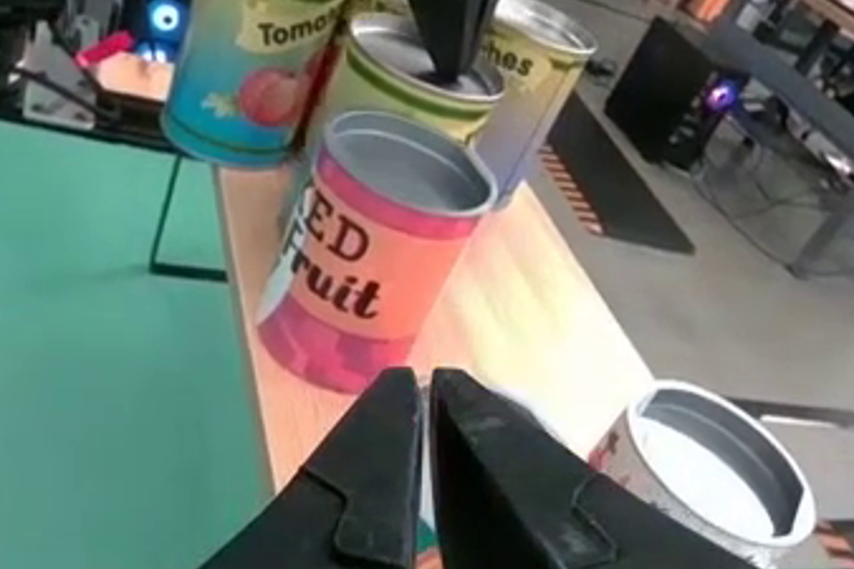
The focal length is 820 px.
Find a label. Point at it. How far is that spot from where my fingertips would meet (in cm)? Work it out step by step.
Where the fingertips would meet: at (440, 408), depth ~ 10.9 cm
Label: at (362, 274), depth ~ 26.3 cm
Forward = object depth - fingertip depth = 26.3 - 10.9 = 15.4 cm
Right of the fingertips ~ -1.0 cm
Down from the fingertips ~ -1.7 cm
Straight-line distance = sqrt(forward**2 + right**2 + down**2) = sqrt(15.4**2 + (-1.0)**2 + (-1.7)**2) = 15.5 cm
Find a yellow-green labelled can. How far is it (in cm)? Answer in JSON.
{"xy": [536, 41], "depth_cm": 39.8}
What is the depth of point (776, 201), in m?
3.351
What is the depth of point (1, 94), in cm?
59.8
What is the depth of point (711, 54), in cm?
318.8
